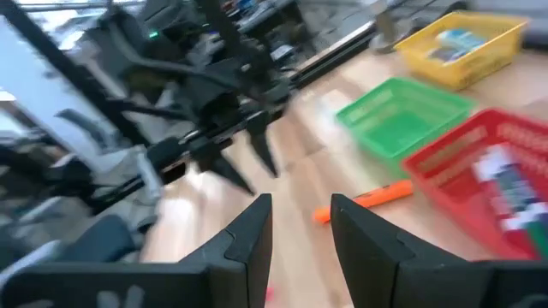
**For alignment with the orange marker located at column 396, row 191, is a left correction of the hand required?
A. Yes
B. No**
B.

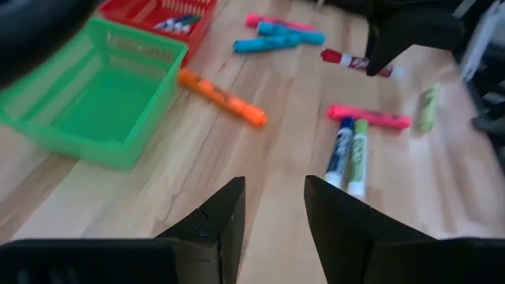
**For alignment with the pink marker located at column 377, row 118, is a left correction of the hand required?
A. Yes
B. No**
B.

